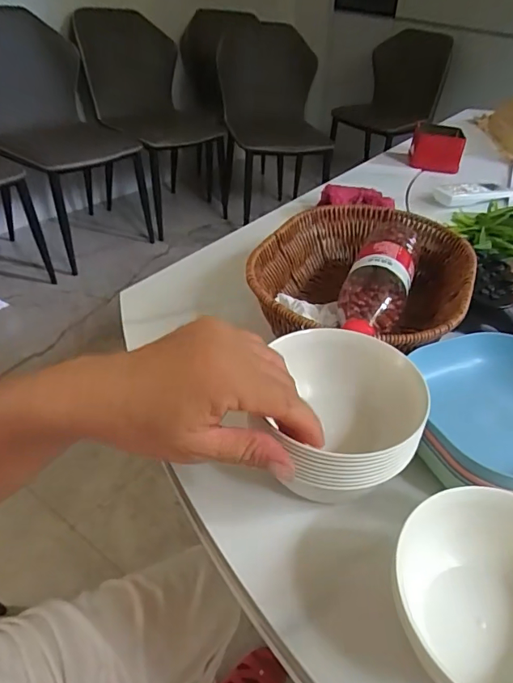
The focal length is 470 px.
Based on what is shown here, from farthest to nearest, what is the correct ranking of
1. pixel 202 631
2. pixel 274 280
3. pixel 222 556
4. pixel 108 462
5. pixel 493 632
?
1. pixel 108 462
2. pixel 202 631
3. pixel 274 280
4. pixel 222 556
5. pixel 493 632

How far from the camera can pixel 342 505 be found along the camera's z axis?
1.009 feet

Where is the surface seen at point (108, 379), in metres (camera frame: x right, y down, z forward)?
(-0.074, 0.020, 0.245)

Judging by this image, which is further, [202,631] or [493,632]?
[202,631]

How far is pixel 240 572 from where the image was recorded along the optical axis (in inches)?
10.76

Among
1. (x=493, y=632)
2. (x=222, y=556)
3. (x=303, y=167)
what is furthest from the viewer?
(x=303, y=167)

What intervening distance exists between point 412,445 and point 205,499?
0.466 feet

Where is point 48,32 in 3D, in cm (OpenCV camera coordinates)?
(-92.9, -139.2, 228.9)

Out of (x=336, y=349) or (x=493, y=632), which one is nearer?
(x=493, y=632)

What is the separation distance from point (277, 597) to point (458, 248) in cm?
40.0

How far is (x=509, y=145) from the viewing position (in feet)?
4.032

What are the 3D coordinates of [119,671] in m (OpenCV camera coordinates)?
(-0.130, 0.318, 0.445)

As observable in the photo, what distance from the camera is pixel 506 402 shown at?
35.7cm

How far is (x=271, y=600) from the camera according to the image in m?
0.261

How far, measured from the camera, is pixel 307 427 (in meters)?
0.245

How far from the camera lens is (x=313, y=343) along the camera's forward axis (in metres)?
0.331

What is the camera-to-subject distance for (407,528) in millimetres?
238

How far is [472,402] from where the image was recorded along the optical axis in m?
0.360

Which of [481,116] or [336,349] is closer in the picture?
[336,349]

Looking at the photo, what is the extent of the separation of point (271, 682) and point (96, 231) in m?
2.249

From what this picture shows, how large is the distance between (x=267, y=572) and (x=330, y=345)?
0.154m

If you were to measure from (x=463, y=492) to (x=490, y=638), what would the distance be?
3.05 inches

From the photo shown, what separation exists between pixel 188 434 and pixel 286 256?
0.314 meters
